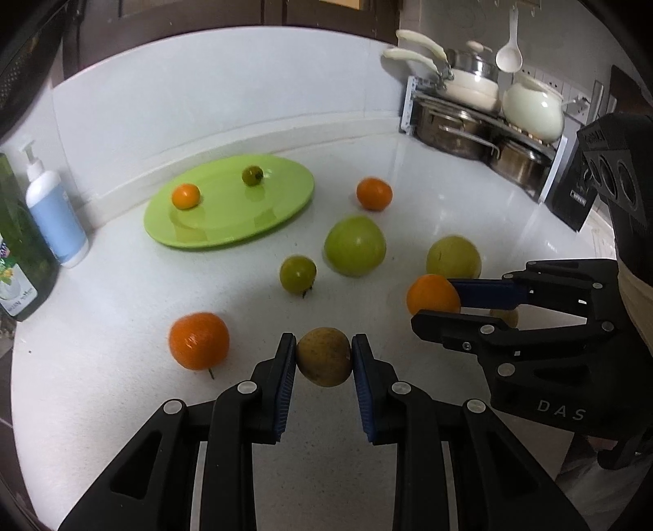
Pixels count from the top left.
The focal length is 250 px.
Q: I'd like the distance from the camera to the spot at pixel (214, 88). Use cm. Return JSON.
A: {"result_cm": 28.0}
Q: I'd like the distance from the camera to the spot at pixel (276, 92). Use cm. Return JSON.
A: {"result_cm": 34.6}
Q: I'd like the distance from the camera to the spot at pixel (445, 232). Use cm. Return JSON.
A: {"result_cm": 26.8}
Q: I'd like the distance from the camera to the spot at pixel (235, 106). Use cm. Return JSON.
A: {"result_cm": 32.3}
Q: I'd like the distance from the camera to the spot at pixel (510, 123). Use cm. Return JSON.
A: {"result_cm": 35.0}
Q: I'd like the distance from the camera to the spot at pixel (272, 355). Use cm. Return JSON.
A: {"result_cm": 16.4}
